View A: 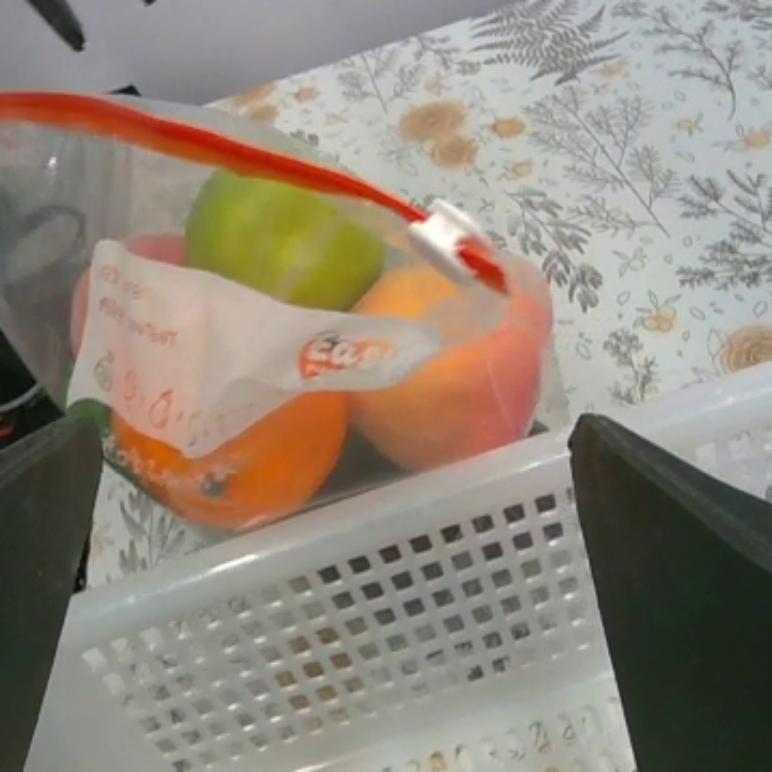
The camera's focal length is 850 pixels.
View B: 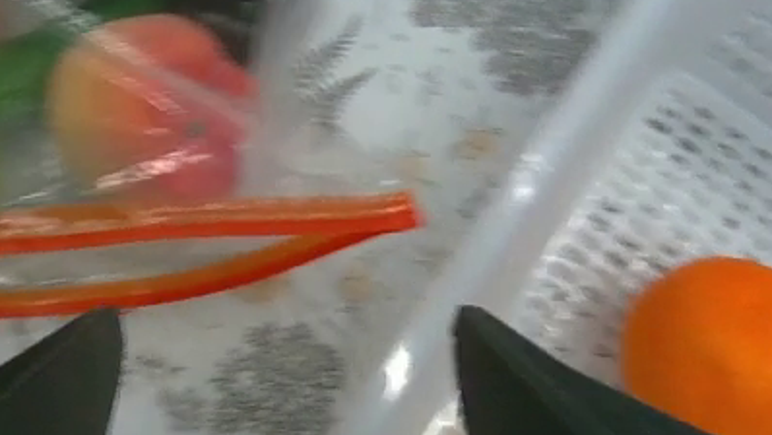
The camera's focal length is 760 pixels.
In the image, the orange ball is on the right.
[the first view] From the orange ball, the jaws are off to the right as seen in the photo.
